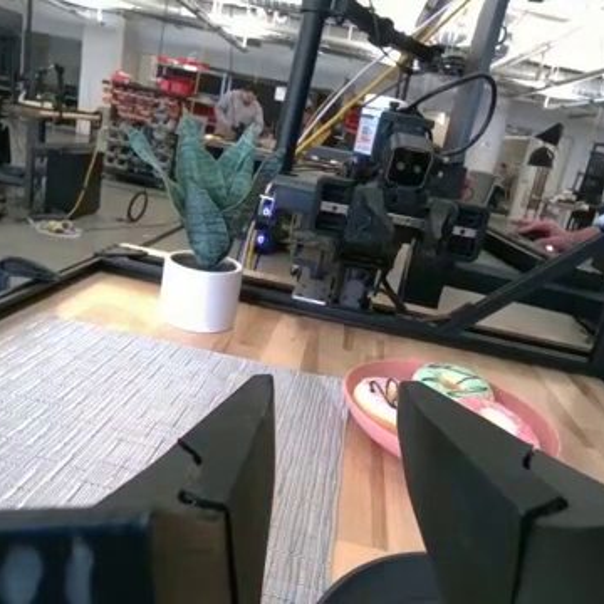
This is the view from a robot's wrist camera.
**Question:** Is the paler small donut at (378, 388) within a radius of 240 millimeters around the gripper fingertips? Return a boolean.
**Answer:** False

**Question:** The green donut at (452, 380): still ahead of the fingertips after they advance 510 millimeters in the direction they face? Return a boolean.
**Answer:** False

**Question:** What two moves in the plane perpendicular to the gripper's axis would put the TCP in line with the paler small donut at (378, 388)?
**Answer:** Right: 62 millimeters, down: 177 millimeters.

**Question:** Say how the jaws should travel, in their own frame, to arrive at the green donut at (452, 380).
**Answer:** Right: 138 millimeters, down: 186 millimeters, forward: 366 millimeters.

